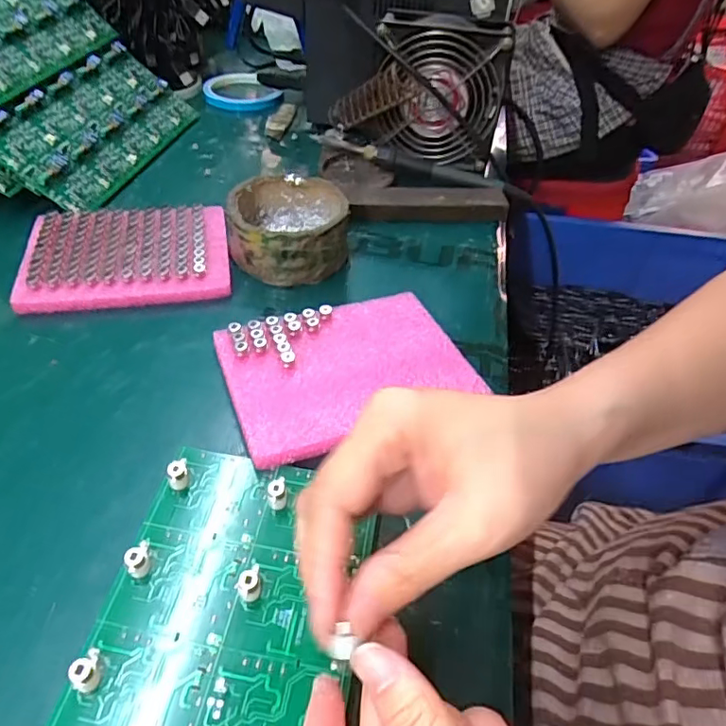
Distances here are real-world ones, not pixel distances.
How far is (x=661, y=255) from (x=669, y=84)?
0.324 meters

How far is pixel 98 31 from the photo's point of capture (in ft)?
1.718

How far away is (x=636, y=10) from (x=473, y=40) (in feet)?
1.897

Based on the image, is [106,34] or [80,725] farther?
[106,34]

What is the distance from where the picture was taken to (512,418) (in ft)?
0.667

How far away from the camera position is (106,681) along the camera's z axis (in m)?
0.213

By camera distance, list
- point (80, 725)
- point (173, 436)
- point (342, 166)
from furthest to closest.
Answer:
point (342, 166), point (173, 436), point (80, 725)

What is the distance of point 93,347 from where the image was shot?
349mm

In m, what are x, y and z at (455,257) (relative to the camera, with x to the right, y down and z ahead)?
(0.074, -0.084, 0.449)

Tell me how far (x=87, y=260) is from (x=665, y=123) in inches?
41.17

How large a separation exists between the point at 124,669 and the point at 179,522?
0.214 ft

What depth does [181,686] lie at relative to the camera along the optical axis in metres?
0.214

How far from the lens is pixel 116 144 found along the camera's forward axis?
49.2 cm

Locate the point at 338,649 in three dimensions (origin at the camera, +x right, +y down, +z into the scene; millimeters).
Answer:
(-8, 94, 180)

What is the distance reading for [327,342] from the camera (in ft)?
1.165

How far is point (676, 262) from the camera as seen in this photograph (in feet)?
3.793

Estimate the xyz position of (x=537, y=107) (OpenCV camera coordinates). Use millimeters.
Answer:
(308, -452, 997)

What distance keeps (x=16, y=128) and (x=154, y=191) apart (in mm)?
111

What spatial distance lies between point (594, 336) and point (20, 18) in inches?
37.86

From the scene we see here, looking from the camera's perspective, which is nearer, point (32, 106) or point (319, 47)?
point (32, 106)

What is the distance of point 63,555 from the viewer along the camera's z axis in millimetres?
254

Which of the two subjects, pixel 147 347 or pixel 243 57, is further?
pixel 243 57

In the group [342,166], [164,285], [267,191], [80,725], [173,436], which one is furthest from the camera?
[342,166]
